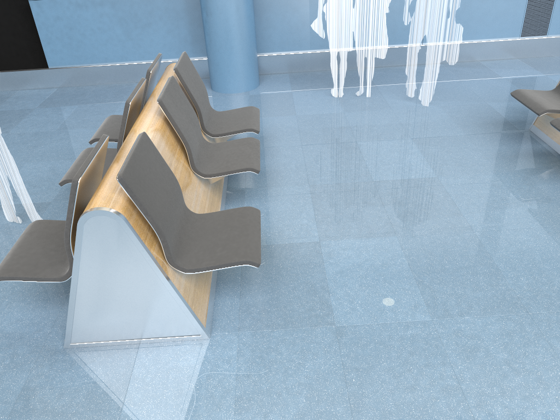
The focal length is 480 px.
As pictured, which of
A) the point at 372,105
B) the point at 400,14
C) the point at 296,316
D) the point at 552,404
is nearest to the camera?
the point at 552,404

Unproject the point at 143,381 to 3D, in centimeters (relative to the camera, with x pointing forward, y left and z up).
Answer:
(222, 63, -79)

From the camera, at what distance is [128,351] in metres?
2.38

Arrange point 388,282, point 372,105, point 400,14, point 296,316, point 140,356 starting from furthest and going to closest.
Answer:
point 400,14
point 372,105
point 388,282
point 296,316
point 140,356

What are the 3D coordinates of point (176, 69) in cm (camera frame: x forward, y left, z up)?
(341, 72, 99)

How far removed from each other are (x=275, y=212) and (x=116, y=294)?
1.41m

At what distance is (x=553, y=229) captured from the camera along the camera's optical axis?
10.0ft

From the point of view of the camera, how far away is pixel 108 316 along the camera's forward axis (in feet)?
7.64

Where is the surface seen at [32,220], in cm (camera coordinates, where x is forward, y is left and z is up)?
(332, 169, -7)

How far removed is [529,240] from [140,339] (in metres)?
2.33

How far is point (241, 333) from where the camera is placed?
2.45m

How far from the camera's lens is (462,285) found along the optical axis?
267cm

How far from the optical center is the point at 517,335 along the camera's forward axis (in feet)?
7.69

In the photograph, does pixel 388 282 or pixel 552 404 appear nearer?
pixel 552 404

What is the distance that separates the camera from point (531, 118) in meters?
4.58

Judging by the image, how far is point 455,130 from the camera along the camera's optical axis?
4438 millimetres

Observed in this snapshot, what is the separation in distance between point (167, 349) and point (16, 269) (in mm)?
815

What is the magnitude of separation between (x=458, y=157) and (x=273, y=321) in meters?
2.33

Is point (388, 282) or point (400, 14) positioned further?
point (400, 14)

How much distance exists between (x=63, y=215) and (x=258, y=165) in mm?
1511

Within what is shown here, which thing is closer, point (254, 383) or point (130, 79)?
point (254, 383)

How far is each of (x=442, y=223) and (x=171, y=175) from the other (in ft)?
5.81

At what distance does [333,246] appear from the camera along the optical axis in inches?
119
